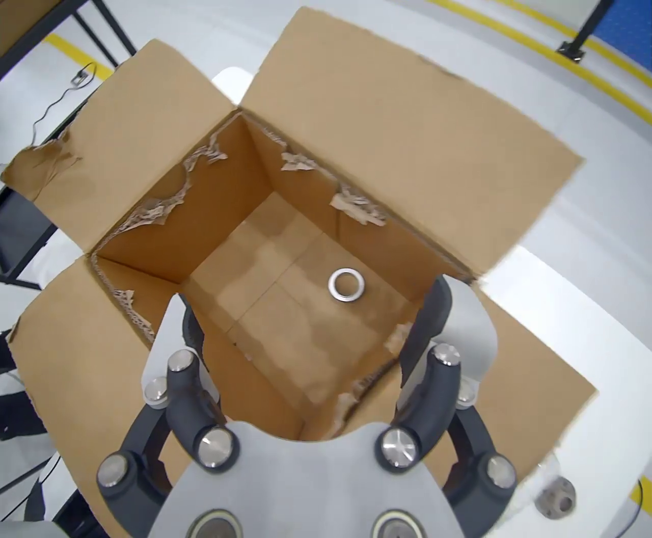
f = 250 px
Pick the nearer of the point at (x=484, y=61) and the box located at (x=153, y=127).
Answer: The box located at (x=153, y=127).
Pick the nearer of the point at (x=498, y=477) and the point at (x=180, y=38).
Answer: The point at (x=498, y=477).
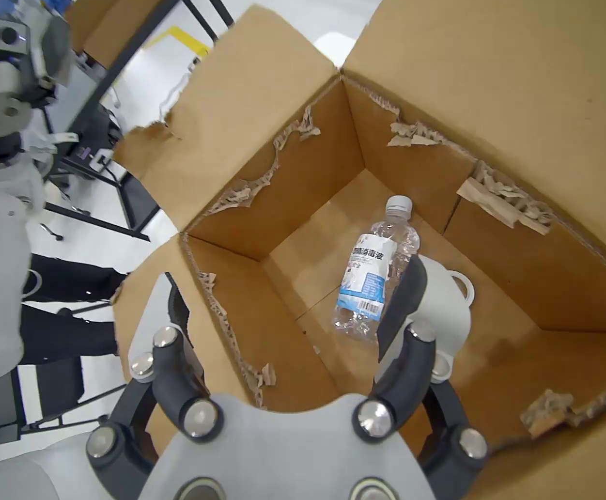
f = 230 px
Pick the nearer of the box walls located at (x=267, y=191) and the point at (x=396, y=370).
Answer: The point at (x=396, y=370).
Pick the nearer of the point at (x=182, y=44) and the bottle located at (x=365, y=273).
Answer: The bottle located at (x=365, y=273).
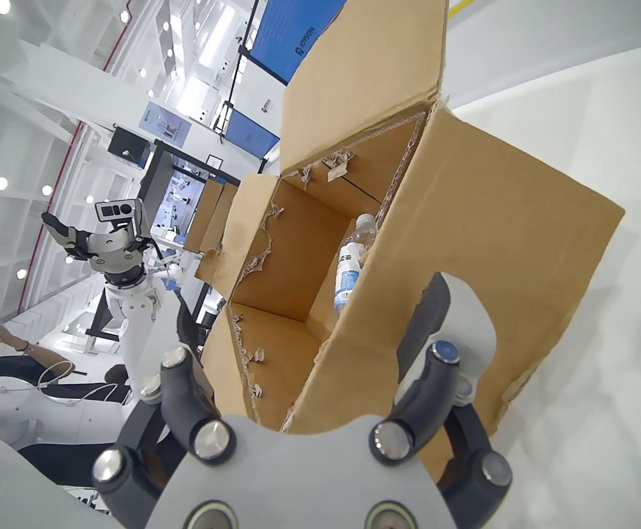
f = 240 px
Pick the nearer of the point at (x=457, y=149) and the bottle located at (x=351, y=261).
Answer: The point at (x=457, y=149).
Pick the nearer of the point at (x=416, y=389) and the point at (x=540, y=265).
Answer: The point at (x=416, y=389).
